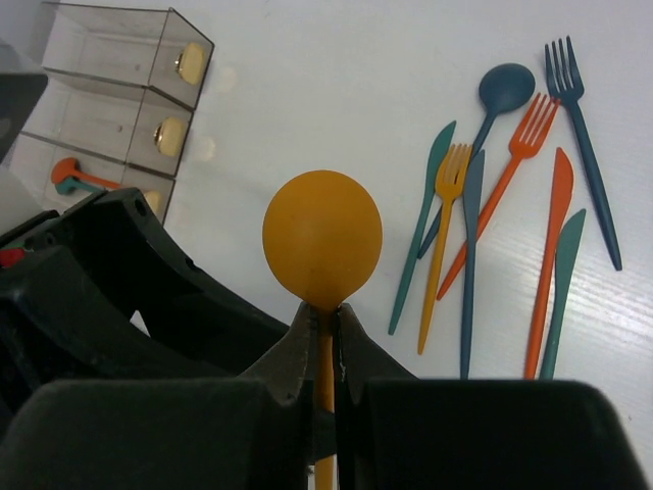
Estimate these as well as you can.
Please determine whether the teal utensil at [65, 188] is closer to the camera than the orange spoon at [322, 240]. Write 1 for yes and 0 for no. 0
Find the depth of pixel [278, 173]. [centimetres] 40.0 centimetres
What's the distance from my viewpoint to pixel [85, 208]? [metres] 0.145 metres
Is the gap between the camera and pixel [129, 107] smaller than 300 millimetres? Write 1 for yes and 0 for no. 0
